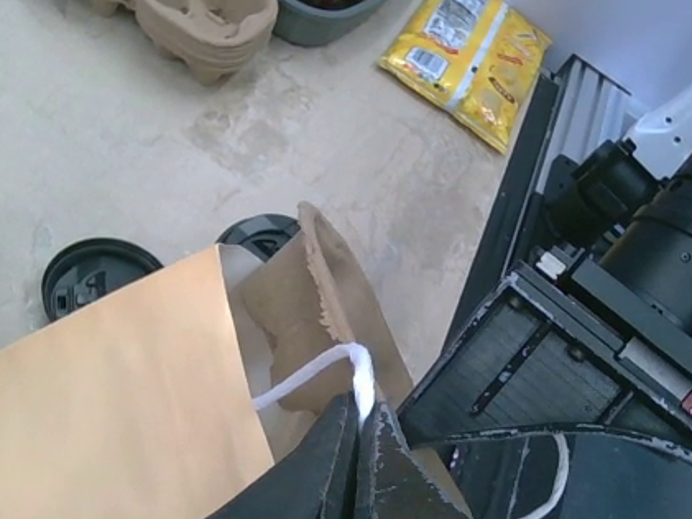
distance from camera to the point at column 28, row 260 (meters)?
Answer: 0.494 m.
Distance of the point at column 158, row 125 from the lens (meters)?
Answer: 0.590 m.
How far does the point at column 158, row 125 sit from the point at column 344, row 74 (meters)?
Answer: 0.214 m.
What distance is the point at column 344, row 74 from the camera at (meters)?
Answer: 0.702 m.
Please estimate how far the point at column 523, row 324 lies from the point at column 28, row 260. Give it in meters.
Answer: 0.393 m.
